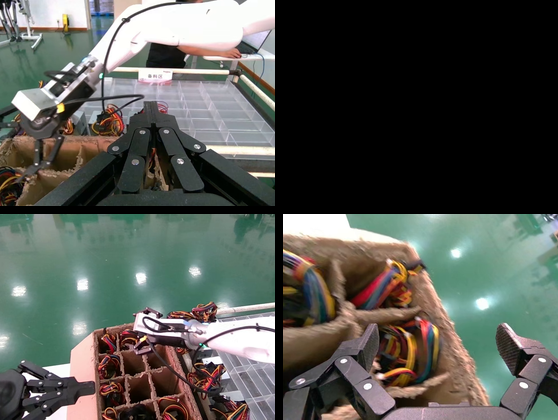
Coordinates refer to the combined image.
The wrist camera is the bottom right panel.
**camera to pixel [315, 388] distance pls
Reply in plain English.**
Approximately 8.6cm.

**Camera-to-pixel [541, 358] range? Reply in plain English.**
Maybe 9.8cm.

**Say how far the power supply at pixel [411, 351] is from pixel [324, 303]. Reply in plain English.**
About 10.9cm, straight-line.

**Compare the depth of the power supply at pixel [411, 351] and pixel [324, 303]; which is closer to the camera? Reply in plain English.**
That's pixel [324, 303].

**Give me the range from the camera to pixel [338, 382]. Reply in plain English.**
Somewhere near 9.3cm.

**Please estimate how far pixel [289, 312] lies from pixel [315, 388]. Reply in plain English.**
Just about 15.1cm.

